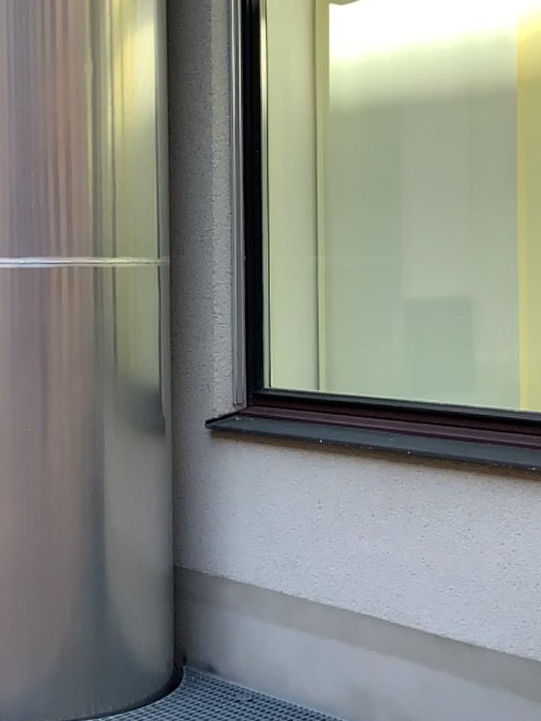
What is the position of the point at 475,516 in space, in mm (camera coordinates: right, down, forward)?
(547, 414, 3314)

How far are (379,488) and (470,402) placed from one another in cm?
56

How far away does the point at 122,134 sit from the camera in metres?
3.79

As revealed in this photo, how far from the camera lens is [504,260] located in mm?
3849

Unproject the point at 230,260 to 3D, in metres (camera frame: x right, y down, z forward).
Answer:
(-0.13, -0.33, 4.03)

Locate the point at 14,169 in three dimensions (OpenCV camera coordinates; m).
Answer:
(-0.74, -0.55, 3.46)

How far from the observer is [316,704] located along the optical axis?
147 inches

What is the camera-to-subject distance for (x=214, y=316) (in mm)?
4055

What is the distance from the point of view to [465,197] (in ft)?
12.9

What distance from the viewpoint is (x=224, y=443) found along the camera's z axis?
3.98 m

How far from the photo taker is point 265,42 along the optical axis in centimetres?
408

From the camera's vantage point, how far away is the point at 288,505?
12.5ft

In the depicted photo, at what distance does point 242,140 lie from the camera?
13.1 ft
